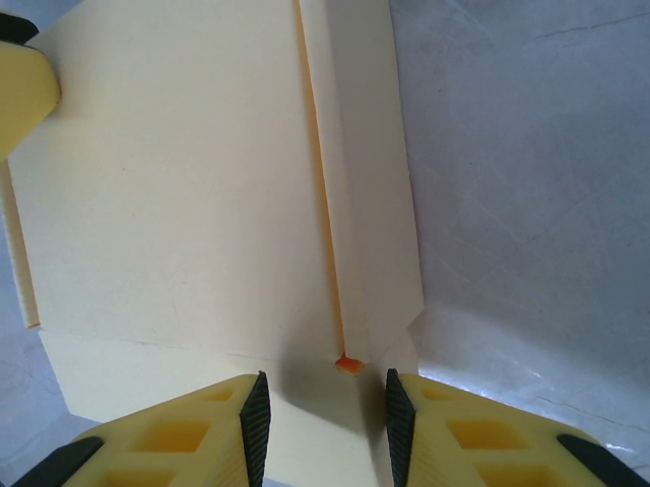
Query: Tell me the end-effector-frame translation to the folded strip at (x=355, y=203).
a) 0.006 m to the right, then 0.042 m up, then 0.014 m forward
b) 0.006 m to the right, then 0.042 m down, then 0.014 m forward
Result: a)
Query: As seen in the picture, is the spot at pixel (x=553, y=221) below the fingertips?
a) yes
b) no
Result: b)
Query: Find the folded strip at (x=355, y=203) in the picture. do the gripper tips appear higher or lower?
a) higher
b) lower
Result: b)
